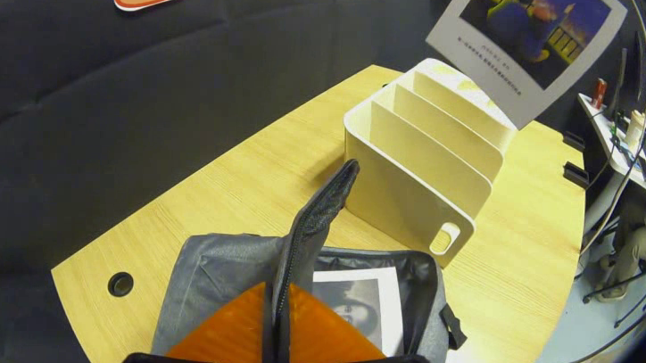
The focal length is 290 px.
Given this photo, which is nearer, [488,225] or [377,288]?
[377,288]

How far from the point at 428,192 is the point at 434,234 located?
8.6cm

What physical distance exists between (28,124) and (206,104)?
321mm

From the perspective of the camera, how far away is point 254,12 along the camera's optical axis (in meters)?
0.429

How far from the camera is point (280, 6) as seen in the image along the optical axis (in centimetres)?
46.7

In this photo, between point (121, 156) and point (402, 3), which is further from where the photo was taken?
point (402, 3)

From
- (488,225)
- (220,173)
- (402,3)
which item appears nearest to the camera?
(488,225)

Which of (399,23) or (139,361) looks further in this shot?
(399,23)

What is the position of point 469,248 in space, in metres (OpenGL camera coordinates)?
(0.254, -0.127, -0.429)

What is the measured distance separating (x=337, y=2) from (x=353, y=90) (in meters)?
0.303

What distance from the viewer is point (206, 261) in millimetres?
388

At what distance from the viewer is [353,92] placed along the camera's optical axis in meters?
0.800

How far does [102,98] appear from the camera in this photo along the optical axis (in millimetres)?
300

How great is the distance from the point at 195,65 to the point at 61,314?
1.974ft

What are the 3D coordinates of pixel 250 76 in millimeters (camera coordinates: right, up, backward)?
(-139, 241, -522)

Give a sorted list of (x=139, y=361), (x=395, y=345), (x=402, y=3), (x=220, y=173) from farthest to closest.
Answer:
(x=402, y=3) → (x=220, y=173) → (x=395, y=345) → (x=139, y=361)

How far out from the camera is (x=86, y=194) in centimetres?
36.4

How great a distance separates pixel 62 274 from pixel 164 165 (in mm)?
349

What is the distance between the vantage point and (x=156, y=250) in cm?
43.3

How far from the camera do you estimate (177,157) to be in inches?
19.48

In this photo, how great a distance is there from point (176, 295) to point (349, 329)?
1.145 feet

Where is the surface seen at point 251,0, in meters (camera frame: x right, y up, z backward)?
(-0.111, 0.369, -0.403)

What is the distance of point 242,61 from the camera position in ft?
1.579
